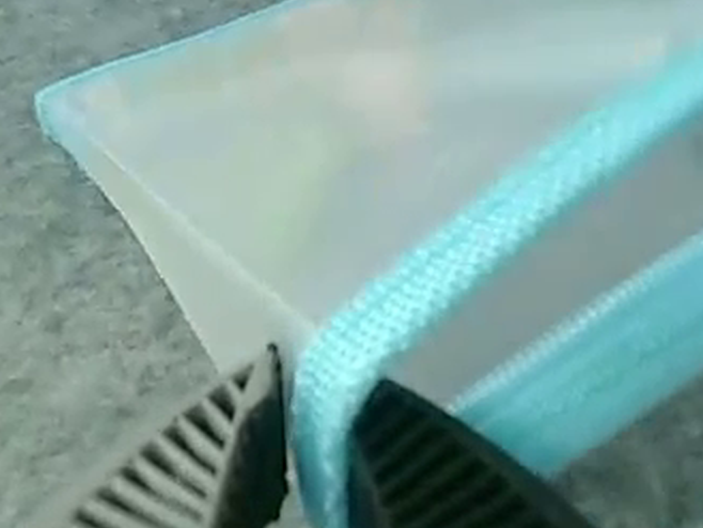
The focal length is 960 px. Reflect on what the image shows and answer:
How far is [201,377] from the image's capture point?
23.8 centimetres

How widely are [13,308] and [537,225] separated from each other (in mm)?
184

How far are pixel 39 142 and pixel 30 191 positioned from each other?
0.021 meters

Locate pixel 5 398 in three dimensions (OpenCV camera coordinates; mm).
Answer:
(-85, 33, 245)

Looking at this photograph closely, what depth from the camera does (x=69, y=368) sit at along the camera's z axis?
0.810ft

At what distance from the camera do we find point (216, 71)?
0.294 meters

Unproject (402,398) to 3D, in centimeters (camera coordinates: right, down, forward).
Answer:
(0.6, 1.6, 11.6)

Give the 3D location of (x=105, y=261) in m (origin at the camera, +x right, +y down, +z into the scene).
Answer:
(-0.067, -0.001, 0.267)

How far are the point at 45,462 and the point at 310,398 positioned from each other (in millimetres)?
137

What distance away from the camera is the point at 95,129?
0.297 meters

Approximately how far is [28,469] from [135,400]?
0.028 metres

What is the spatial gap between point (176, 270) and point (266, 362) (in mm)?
132

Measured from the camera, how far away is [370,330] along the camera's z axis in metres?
0.115

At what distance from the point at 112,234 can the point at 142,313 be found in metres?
0.031

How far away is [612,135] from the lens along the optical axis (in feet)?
0.394

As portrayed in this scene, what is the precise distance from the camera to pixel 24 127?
309 mm

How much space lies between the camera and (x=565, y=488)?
8.00 inches

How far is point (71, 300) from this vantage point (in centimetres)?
26.1
